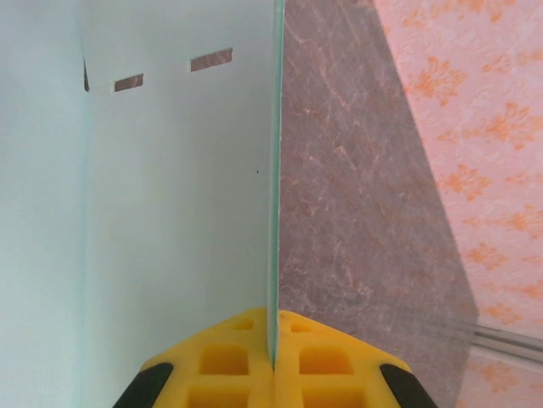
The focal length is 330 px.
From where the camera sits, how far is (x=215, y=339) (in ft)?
0.241

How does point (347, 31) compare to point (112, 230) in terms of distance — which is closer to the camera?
point (112, 230)

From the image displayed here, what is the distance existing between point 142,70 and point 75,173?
5.6cm

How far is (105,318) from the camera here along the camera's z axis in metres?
0.144

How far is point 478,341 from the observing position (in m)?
0.600

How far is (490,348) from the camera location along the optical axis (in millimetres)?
588

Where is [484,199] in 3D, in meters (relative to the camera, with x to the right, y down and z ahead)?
(0.278, -0.003, 0.437)

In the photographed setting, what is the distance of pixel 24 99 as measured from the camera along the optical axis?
0.456 feet

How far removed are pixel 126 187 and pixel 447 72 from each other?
35.8 centimetres

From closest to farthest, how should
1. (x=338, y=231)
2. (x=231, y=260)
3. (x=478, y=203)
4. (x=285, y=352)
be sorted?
(x=285, y=352)
(x=231, y=260)
(x=338, y=231)
(x=478, y=203)

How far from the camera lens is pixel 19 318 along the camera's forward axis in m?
0.135

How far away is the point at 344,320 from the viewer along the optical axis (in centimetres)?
30.3

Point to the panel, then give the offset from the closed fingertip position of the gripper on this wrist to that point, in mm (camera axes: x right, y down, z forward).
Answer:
(179, 170), offset (-38, -47, 37)

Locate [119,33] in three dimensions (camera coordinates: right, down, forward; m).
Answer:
(-0.070, -0.075, 0.147)

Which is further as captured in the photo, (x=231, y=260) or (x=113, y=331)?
(x=113, y=331)

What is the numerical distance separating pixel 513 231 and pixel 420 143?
0.180 meters

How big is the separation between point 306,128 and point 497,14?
215 millimetres

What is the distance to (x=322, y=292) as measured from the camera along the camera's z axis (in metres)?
0.282
